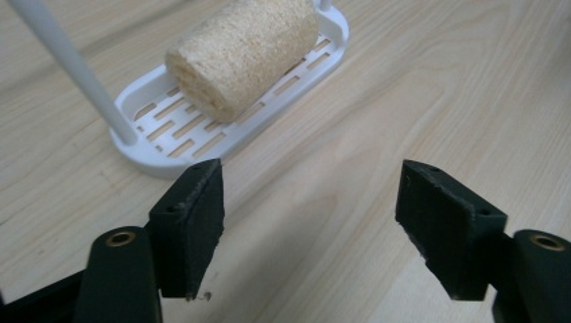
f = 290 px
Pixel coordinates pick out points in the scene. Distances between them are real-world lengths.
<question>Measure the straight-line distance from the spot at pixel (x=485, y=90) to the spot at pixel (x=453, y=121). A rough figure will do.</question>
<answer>Roughly 4 cm</answer>
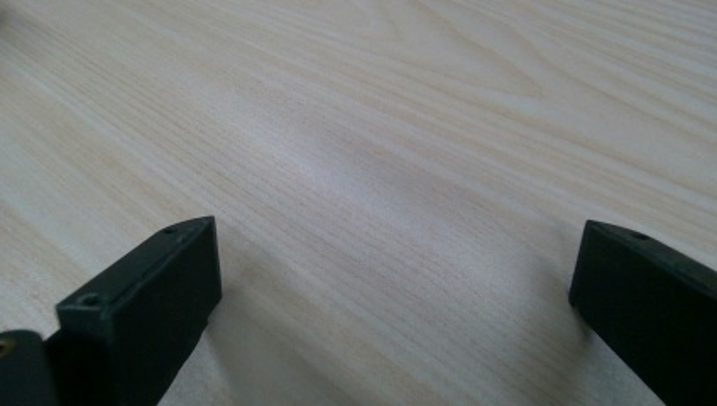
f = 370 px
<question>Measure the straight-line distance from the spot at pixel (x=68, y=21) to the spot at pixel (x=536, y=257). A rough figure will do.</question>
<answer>Roughly 19 cm</answer>
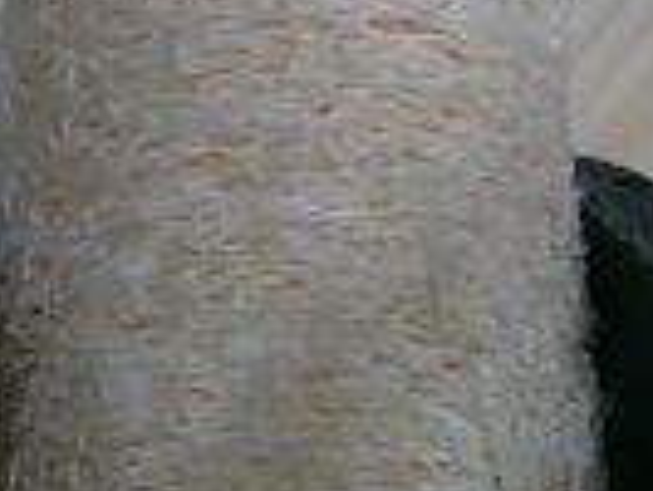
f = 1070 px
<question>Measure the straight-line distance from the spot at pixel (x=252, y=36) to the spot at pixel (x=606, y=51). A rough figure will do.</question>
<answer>Roughly 12 cm</answer>
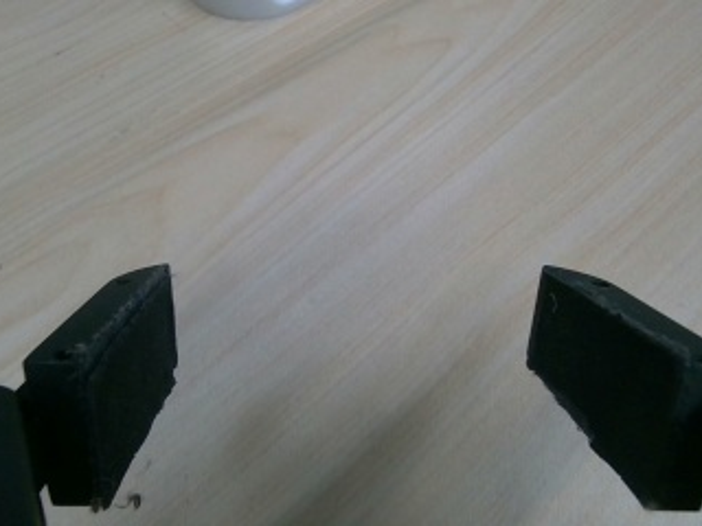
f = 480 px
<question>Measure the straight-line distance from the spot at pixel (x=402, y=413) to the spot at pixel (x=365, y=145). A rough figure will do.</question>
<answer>Roughly 9 cm</answer>
